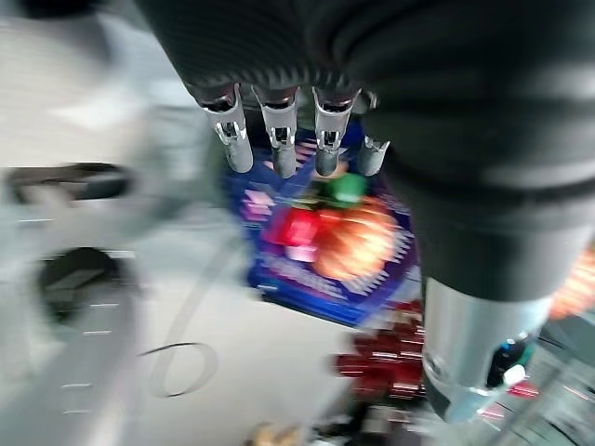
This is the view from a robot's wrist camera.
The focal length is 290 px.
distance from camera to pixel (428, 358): 85 millimetres
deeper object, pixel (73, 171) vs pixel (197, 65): Pixel (73, 171)
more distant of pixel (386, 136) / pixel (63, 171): Pixel (63, 171)
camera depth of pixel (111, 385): 235 millimetres
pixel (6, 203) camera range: 543 millimetres
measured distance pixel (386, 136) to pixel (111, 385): 281 millimetres
